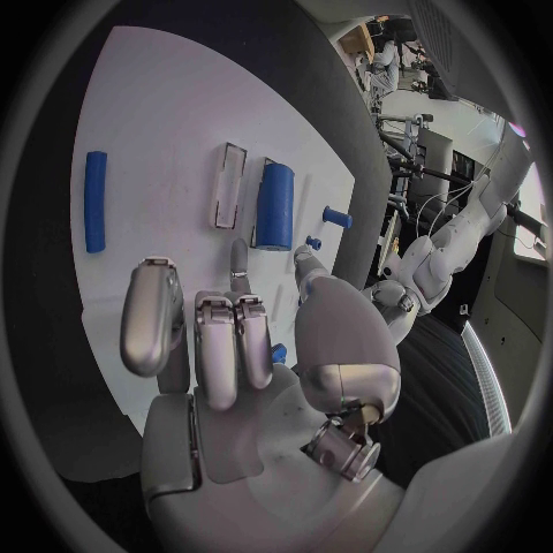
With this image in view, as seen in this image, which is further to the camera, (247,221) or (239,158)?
(247,221)

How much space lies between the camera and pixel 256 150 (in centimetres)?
12.8

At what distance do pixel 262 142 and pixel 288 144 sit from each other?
36 millimetres

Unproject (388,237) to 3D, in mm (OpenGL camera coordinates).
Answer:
(980, 259, -1079)

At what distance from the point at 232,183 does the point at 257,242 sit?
0.045 m

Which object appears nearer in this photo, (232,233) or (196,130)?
(196,130)

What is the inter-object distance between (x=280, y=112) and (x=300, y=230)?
11.7 centimetres

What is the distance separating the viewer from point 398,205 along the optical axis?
1008mm

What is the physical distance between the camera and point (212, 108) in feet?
0.294

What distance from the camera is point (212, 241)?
13.2 cm

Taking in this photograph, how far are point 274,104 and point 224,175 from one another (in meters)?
0.087

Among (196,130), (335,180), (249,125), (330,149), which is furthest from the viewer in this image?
(335,180)

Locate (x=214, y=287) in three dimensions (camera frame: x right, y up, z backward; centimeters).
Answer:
(-5.8, -0.9, -14.9)

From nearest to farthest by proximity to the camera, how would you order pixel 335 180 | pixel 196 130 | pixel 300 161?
pixel 196 130 < pixel 300 161 < pixel 335 180

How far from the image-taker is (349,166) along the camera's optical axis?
0.247 m

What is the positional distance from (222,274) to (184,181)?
79mm

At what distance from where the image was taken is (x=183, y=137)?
0.282 ft

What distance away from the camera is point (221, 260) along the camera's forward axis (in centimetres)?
14.5

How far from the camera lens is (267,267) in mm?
189

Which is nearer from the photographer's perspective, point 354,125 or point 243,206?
point 243,206

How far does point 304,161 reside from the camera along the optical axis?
0.169 meters

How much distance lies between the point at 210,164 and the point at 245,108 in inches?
2.10

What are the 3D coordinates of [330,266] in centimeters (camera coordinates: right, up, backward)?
(11.7, 1.5, -30.4)
